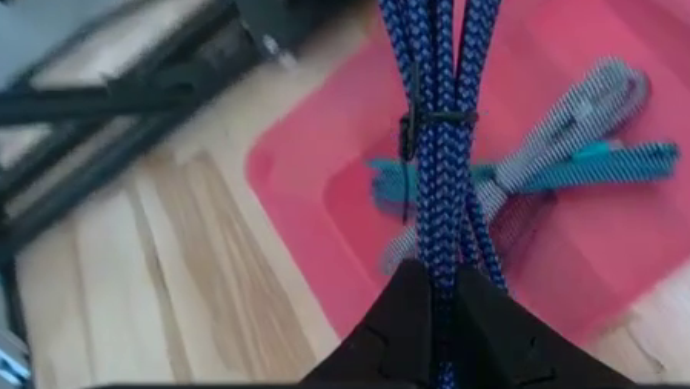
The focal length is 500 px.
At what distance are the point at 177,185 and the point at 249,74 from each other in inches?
4.06

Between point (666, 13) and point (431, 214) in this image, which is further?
point (666, 13)

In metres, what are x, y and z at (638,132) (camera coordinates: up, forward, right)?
(0.033, 0.255, 0.158)

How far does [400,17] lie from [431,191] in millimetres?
34

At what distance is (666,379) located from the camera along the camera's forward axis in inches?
8.85

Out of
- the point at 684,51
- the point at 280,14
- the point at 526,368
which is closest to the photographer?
the point at 526,368

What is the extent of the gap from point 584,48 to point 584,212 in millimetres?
99

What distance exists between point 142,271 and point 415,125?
1.156ft

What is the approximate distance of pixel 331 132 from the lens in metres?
0.313

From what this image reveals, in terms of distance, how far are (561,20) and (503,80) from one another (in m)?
0.050

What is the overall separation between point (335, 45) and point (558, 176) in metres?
0.193

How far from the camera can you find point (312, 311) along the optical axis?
0.320m

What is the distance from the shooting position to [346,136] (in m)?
0.321

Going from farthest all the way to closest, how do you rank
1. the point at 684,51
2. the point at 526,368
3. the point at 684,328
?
1. the point at 684,51
2. the point at 684,328
3. the point at 526,368

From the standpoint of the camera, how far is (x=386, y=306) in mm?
81

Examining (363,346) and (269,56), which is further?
(269,56)

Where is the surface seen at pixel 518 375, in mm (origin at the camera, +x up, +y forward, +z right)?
(-22, 59, 21)

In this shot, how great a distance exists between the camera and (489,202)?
0.258 m

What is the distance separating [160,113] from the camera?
0.403 metres

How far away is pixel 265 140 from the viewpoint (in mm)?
291

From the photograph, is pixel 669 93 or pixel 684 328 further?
pixel 669 93

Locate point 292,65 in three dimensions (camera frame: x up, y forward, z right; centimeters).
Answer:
(9.7, 38.1, -3.8)

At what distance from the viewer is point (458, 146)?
0.317 feet
